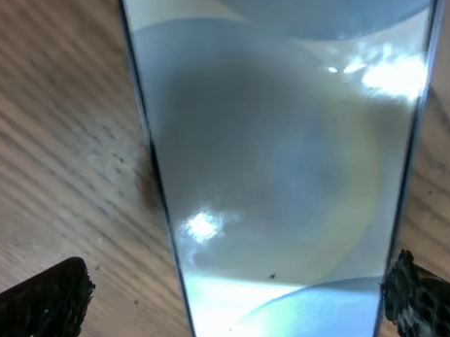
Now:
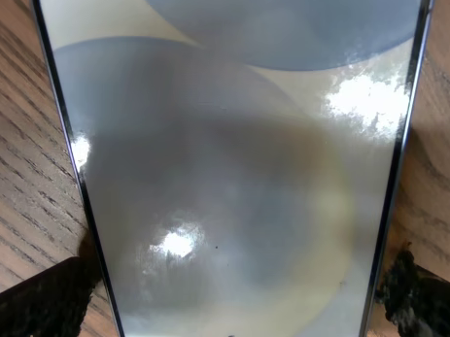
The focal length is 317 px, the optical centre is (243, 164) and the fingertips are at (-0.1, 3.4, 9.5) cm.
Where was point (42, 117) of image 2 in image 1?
[112, 70]
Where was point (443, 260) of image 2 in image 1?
out of view
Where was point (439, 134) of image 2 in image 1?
out of view
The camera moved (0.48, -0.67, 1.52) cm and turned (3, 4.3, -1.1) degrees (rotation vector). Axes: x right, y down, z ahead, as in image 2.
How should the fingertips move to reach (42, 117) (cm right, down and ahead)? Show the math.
Match in image 1: (112, 70)
Lens distortion: small
With the camera's turn undone = (112, 70) rotated by (-3, -4.3, 1.1) degrees = (87, 82)
Shift in x = 87 − 42 = 45 px
Pixels from centre = 87 − 243 = -156 px
Depth = (focal length × move right − pixels from centre × move ahead) / shift = (317 × 0.48 − (-156) × 1.52) / 45 = (152.16 − (-237.12)) / 45 = 389.28 / 45 = 8.7 cm
Right of the camera = (x − centre x) × depth / focal length = (42 − 243) × 8.7 / 317 = -5.5 cm
Down from the camera = (y − centre y) × depth / focal length = (117 − 164) × 8.7 / 317 = -1.3 cm
Offset = (right, down, depth) − fingertips = (-5.5, -1.3, 8.7) − (-0.1, 3.4, 9.5) = (-5.4, -4.7, -0.8) cm
Between the fingers? no
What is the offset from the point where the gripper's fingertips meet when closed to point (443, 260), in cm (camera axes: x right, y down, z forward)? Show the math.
Match in image 1: out of view, so can't triangulate
Estimated depth ≈ 9.1 cm
Right of the camera = (x − centre x) × depth / focal length = (443 − 243) × 9.1 / 317 = 5.7 cm
Down from the camera = (y − centre y) × depth / focal length = (260 − 164) × 9.1 / 317 = 2.8 cm
Offset = (right, down, depth) − fingertips = (5.7, 2.8, 9.1) − (-0.1, 3.4, 9.5) = (5.8, -0.6, -0.4) cm
Between the fingers? no
